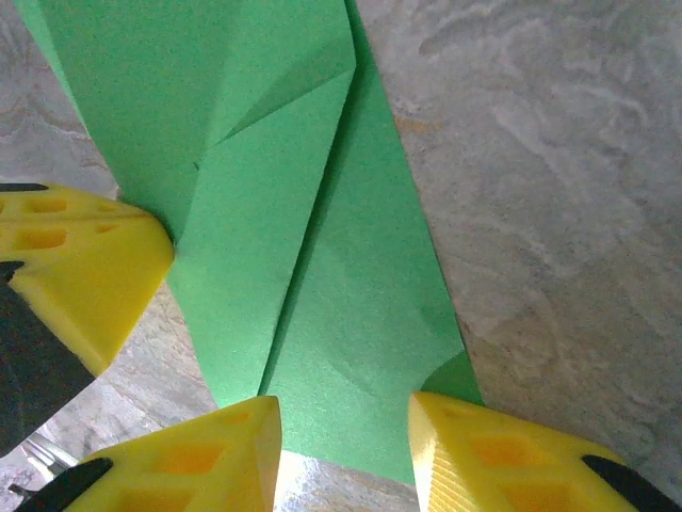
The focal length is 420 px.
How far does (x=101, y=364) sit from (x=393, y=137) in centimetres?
9.1

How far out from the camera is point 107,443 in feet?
0.956

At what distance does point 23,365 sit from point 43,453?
0.557m

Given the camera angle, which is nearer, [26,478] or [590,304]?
[590,304]

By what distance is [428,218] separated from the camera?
72 millimetres

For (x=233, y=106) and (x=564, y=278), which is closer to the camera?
(x=564, y=278)

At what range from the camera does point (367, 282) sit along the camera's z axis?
8.6 centimetres

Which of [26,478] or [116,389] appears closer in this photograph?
[116,389]

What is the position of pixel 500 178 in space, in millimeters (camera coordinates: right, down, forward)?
(24, -12, 62)

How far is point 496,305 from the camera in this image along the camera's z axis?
7.1 cm

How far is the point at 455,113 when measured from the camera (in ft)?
0.203

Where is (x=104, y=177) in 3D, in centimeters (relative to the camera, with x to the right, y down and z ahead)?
(-7.6, -2.5, 13.1)

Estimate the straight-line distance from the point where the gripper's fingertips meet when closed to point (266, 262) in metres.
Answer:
0.040

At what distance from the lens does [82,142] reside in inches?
5.13

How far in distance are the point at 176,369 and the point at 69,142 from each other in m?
0.090

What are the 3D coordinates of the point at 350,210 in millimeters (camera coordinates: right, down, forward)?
(1, -9, 81)

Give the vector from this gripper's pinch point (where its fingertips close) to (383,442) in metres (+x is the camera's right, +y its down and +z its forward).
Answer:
(0.009, 0.012, 0.012)

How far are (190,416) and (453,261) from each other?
0.495 ft

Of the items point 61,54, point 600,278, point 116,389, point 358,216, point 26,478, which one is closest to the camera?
point 600,278

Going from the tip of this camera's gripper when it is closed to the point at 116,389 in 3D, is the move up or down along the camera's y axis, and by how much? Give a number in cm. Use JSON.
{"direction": "down", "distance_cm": 3.6}

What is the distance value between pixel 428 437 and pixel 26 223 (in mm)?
107

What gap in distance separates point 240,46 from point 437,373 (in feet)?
0.248

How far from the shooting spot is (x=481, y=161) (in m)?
0.063

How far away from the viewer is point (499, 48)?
5.5 cm

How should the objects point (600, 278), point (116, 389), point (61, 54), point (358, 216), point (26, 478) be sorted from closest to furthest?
point (600, 278) < point (358, 216) < point (61, 54) < point (116, 389) < point (26, 478)

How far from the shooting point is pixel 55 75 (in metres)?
0.122

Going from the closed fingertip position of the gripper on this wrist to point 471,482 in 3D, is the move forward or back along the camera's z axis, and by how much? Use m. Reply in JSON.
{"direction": "back", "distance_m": 0.036}
